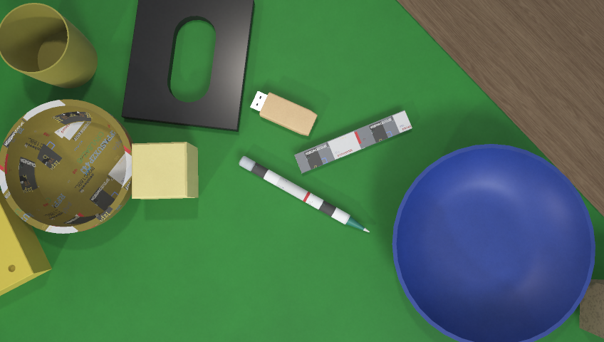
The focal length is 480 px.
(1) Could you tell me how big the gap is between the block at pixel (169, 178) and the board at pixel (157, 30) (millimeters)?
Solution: 17mm
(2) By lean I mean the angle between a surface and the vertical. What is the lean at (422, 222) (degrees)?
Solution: 62°
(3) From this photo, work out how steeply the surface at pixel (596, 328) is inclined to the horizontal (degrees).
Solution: 90°
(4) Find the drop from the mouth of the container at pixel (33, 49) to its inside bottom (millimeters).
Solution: 46mm
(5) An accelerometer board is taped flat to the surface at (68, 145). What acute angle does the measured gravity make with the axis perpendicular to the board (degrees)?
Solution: 0°
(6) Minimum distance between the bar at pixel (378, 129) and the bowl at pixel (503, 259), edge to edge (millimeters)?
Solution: 38mm
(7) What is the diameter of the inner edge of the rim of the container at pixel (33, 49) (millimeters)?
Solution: 48mm
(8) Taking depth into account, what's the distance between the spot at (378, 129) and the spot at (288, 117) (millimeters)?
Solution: 71mm
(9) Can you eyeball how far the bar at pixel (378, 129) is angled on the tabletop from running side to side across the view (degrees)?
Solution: 22°
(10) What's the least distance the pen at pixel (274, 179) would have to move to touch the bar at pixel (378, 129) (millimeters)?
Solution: 10mm
